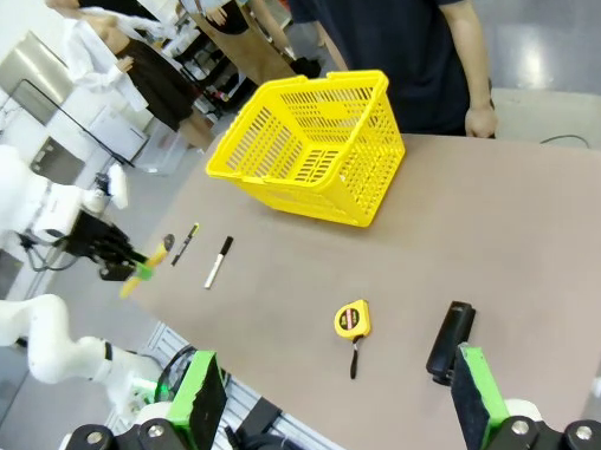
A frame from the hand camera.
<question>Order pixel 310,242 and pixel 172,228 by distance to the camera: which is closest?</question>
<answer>pixel 310,242</answer>
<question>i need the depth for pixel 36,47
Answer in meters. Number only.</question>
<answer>3.03</answer>
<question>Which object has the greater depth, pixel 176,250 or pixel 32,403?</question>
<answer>pixel 32,403</answer>
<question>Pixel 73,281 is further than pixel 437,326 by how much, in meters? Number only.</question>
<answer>2.76</answer>
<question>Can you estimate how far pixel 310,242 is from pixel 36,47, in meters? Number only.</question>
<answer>3.54</answer>
